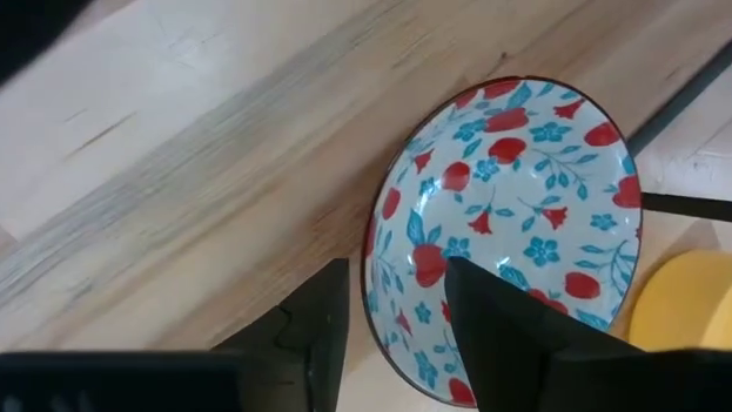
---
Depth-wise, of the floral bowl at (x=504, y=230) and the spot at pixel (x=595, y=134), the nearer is the spot at pixel (x=595, y=134).
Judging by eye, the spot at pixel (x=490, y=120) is 146 millimetres from the camera.
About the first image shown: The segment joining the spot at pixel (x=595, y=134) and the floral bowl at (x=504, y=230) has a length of 54 millimetres.
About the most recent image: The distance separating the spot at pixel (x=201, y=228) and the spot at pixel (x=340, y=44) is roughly 93 millimetres.
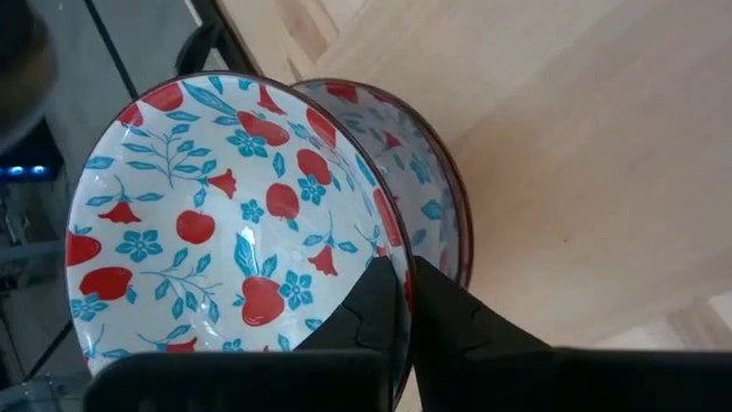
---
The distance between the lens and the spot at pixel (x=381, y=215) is 89 millimetres.
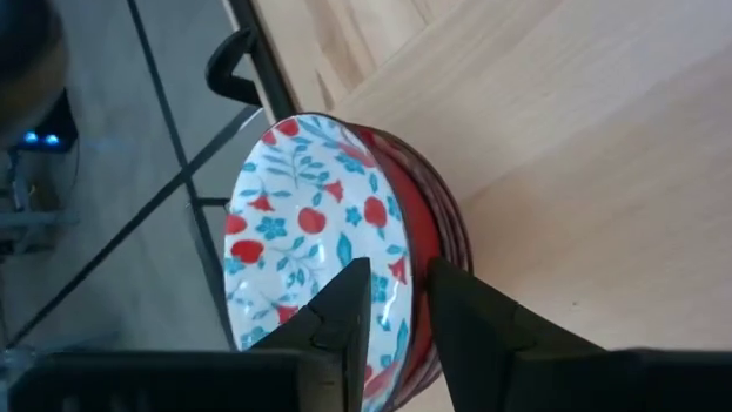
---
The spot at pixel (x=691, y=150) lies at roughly 143 millimetres from the camera.
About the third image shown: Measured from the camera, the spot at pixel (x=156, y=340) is 2304 millimetres away.
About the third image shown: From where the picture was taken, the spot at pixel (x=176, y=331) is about 2177 millimetres away.
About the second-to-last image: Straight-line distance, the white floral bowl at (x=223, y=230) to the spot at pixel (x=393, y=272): 88 millimetres.
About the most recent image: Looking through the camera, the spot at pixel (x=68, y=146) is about 2927 millimetres away.
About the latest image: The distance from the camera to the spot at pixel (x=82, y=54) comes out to 2769 millimetres.
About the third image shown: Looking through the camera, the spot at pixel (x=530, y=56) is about 173 millimetres away.
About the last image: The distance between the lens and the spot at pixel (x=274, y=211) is 182 millimetres.
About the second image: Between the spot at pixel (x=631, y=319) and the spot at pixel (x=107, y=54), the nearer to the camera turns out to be the spot at pixel (x=631, y=319).
